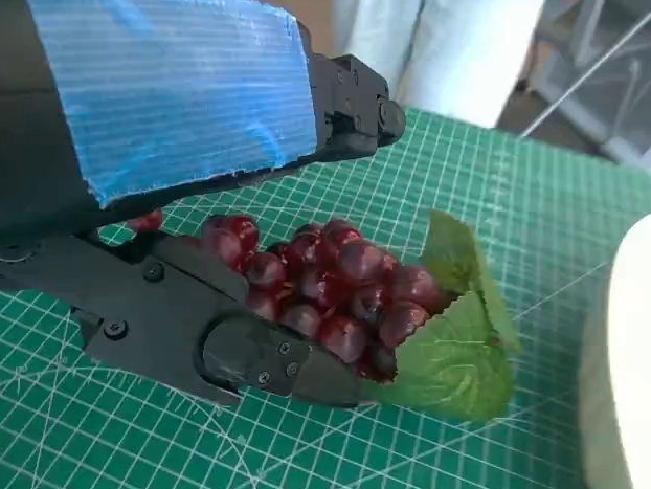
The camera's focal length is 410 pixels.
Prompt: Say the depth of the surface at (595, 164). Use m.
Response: 0.321 meters

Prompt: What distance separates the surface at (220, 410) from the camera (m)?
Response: 0.181 meters

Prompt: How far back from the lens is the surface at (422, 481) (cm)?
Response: 17.0 centimeters

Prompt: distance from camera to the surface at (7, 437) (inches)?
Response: 6.6 inches

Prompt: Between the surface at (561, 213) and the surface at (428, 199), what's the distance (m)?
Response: 0.095 meters

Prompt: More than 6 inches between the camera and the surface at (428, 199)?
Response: yep

